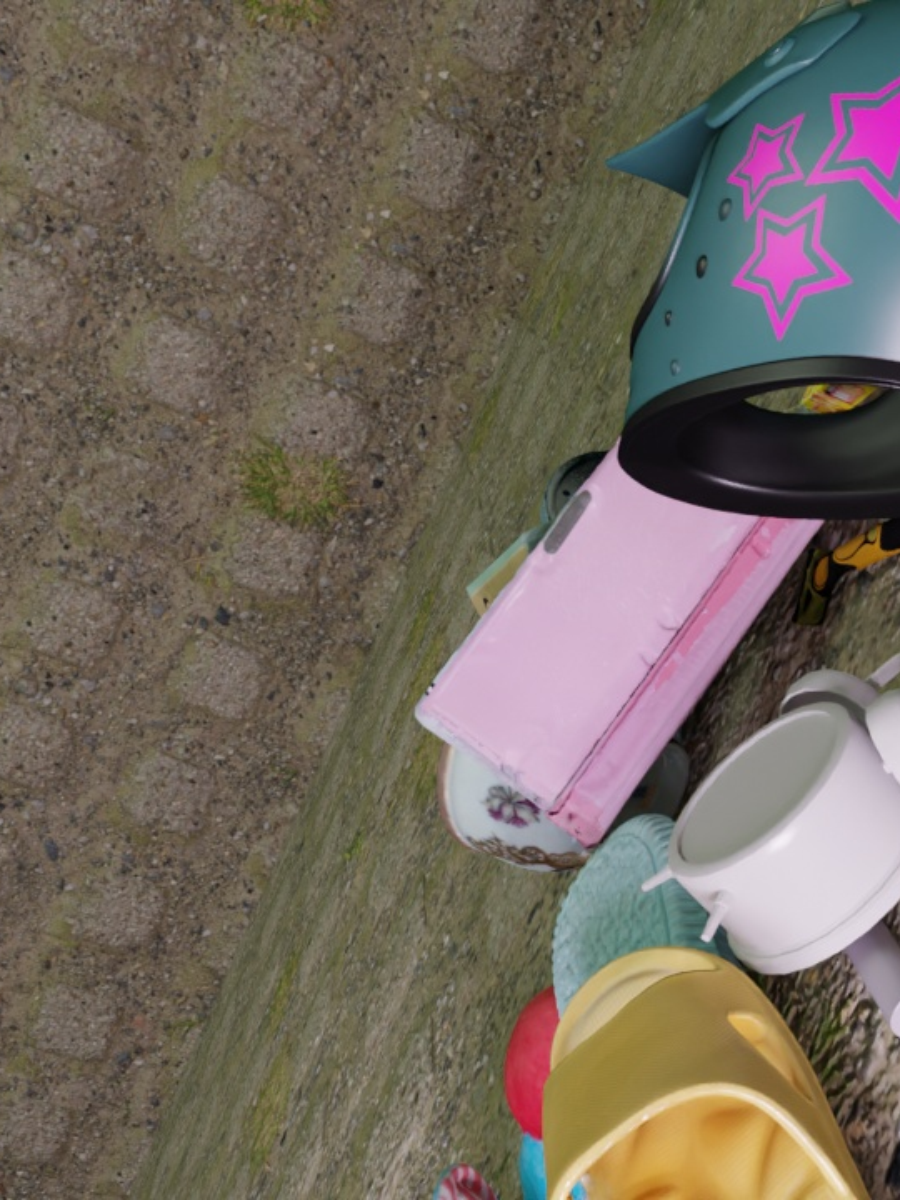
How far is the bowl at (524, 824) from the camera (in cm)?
89.3
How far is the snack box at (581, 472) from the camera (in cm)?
91.1
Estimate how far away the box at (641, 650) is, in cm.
80.1
